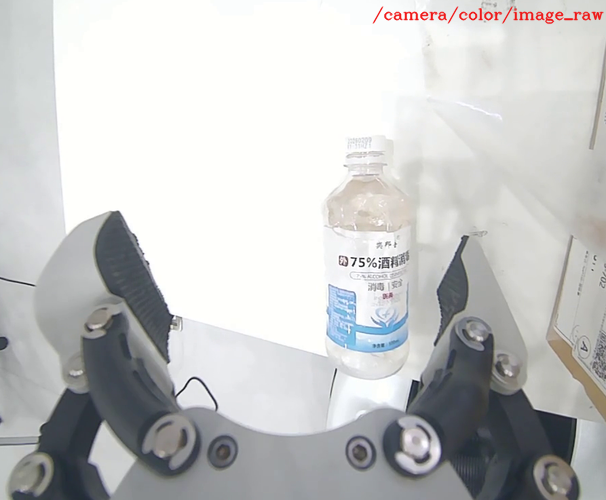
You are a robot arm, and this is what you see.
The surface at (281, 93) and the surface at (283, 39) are 0.04 m apart.
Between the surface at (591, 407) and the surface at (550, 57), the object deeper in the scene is the surface at (591, 407).
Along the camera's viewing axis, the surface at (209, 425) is 0.06 m out.
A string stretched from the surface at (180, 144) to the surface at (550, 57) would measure 0.31 m.
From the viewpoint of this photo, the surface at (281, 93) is 0.26 m away.
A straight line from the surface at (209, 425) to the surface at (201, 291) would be 0.30 m long.
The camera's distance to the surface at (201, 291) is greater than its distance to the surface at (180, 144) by 0.05 m.
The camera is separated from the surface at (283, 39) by 0.25 m.
